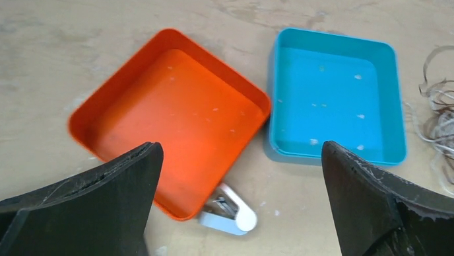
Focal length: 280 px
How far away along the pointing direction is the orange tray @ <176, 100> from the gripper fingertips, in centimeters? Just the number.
19.1
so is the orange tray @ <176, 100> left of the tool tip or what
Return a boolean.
true
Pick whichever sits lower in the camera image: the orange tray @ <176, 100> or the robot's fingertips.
the robot's fingertips
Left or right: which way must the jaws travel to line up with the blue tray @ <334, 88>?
right
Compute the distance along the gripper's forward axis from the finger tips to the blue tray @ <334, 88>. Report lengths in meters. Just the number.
0.235
